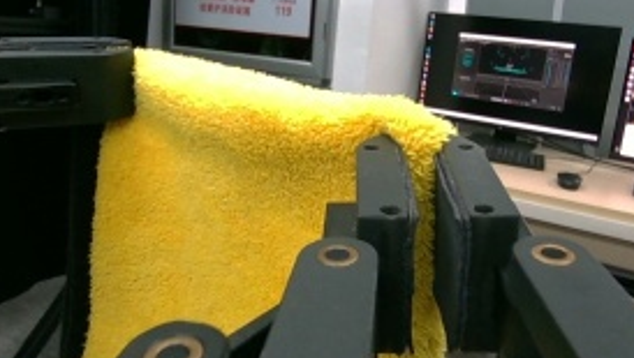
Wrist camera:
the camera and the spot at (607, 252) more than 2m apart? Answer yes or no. no
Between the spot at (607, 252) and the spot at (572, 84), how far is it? 0.58m
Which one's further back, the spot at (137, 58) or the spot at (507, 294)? the spot at (137, 58)
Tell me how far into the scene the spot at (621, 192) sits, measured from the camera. 1.26m
